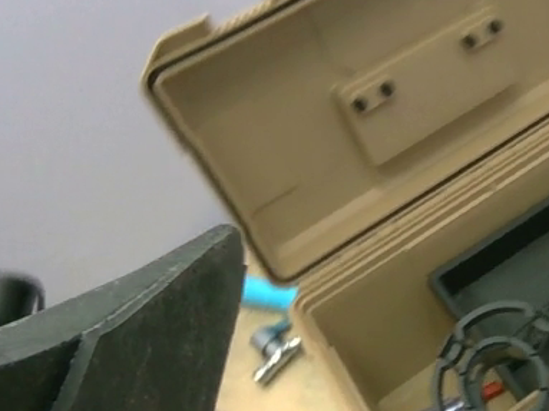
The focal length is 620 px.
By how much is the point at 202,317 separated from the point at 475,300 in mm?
510

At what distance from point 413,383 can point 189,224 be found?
1.716 ft

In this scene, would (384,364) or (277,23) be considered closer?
(277,23)

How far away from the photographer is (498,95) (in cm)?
58.6

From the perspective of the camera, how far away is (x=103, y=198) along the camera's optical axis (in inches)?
37.44

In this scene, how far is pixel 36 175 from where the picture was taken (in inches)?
34.77

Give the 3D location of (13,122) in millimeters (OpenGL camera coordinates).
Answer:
(-317, 106, -856)

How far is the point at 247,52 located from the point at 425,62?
0.526 ft

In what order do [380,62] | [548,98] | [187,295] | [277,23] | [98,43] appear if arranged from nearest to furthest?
1. [187,295]
2. [277,23]
3. [380,62]
4. [548,98]
5. [98,43]

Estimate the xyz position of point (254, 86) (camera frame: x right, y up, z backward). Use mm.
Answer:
(-15, 99, -529)

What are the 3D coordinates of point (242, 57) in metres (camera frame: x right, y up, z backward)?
(-0.024, 0.119, -0.511)

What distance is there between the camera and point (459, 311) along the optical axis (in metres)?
0.55

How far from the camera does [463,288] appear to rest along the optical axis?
0.59m

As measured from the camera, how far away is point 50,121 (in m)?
0.89

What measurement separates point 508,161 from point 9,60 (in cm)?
62.5

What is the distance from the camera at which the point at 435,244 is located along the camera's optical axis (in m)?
0.57

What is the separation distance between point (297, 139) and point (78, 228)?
1.541 feet

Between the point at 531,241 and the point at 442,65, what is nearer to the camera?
the point at 442,65

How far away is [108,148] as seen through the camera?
3.110 feet

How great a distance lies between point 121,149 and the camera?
95.9cm

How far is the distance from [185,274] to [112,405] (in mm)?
30

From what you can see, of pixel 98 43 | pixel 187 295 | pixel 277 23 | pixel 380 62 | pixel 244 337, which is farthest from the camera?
pixel 98 43

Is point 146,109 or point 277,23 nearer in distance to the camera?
point 277,23
